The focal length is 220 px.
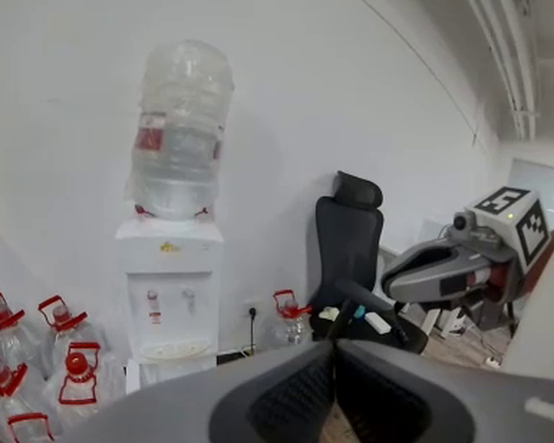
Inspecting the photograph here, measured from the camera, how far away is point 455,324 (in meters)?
1.435

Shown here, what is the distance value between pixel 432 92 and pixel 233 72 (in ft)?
4.653

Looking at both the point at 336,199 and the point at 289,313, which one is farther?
the point at 336,199

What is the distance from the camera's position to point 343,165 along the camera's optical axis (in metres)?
1.076

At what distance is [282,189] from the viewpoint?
987 mm

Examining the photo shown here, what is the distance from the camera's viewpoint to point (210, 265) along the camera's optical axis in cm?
63.5

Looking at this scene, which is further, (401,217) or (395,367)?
(401,217)

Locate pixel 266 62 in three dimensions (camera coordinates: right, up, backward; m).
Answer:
(-0.069, 0.663, -0.818)

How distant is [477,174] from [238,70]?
8.441 feet

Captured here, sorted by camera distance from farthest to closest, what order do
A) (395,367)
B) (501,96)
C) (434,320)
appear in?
(501,96)
(434,320)
(395,367)

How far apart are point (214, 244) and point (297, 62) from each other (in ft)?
2.780

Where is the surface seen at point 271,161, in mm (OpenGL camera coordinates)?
(-26, 261, -940)

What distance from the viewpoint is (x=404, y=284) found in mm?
169

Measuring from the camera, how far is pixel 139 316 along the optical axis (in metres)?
0.596

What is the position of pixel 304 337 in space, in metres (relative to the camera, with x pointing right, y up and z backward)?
(0.110, -0.521, -0.888)

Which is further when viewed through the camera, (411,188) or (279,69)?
(411,188)

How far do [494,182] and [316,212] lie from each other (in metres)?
3.122

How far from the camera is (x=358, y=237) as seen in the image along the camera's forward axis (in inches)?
42.34

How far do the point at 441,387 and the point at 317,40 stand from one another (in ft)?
4.022

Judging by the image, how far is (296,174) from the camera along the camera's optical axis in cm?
99.4

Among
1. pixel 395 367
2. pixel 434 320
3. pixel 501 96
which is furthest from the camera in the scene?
pixel 501 96

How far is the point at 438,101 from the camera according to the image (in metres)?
1.267

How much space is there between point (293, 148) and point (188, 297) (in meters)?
0.727
